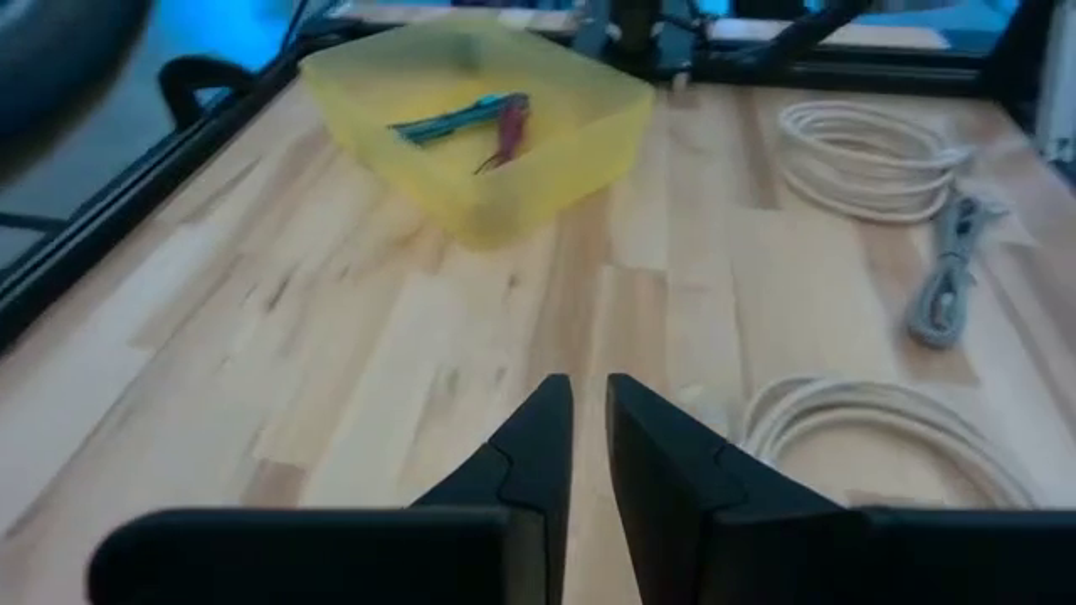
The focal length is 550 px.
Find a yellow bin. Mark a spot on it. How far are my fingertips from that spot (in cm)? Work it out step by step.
Where the fingertips would meet: at (592, 403), depth: about 11.0 cm
Yellow bin: at (409, 74), depth: about 54.0 cm
Forward = object depth - fingertip depth = 54.0 - 11.0 = 43.0 cm
Right of the fingertips: about -14.2 cm
Down from the fingertips: about -25.1 cm
Distance = sqrt(forward^2 + right^2 + down^2) = sqrt(43.0^2 + (-14.2)^2 + (-25.1)^2) = 51.8 cm
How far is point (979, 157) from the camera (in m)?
0.473
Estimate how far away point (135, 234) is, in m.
0.414
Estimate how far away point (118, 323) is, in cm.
35.2
